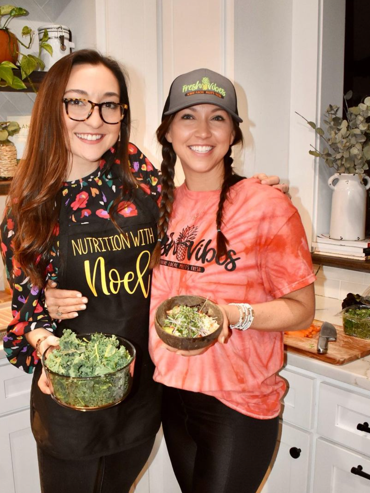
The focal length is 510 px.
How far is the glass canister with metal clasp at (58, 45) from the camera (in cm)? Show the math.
Opposite edges: (47, 25), (46, 71)
Physical size across the view ~ 19.6 cm
Apparent size = sqrt((47 - 46)**2 + (71 - 25)**2) = 46 px
Depth = focal length * physical size / apparent size = 510 * 19.6 / 46 = 217.3 cm
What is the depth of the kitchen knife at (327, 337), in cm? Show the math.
Opposite edges: (330, 323), (323, 354)
Physical size across the view ~ 11.0 cm
Apparent size = sqrt((330 - 323)**2 + (354 - 323)**2) = 32 px
Depth = focal length * physical size / apparent size = 510 * 11.0 / 32 = 175.3 cm
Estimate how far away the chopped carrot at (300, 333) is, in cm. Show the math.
Opposite edges: (288, 336), (320, 326)
Physical size across the view ~ 12.0 cm
Apparent size = sqrt((320 - 288)**2 + (336 - 326)**2) = 34 px
Depth = focal length * physical size / apparent size = 510 * 12.0 / 34 = 180.0 cm
